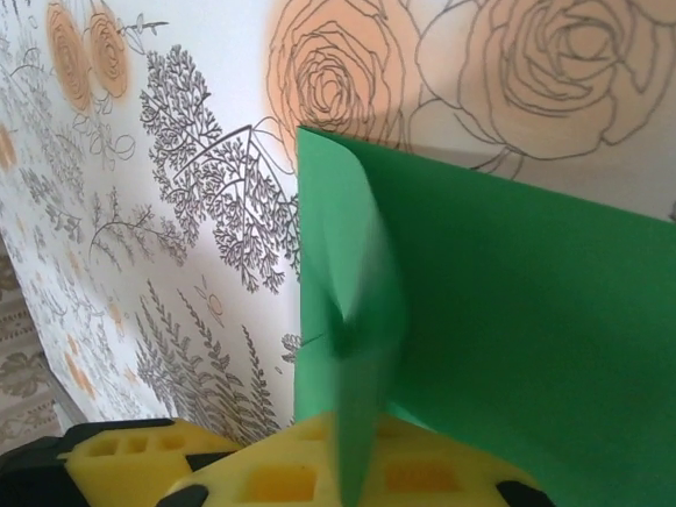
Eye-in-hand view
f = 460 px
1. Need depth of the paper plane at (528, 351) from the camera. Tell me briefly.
Looks like 6.8 cm.
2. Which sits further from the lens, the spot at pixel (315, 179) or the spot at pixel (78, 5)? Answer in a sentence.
The more distant is the spot at pixel (78, 5).
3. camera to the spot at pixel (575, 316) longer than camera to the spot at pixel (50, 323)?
No.
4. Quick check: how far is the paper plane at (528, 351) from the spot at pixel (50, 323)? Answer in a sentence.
It comes to 47.3 cm.
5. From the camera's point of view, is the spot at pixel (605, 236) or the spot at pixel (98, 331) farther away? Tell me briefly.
Farther: the spot at pixel (98, 331)
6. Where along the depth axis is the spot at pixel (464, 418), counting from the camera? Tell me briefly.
Close to 8.1 cm.
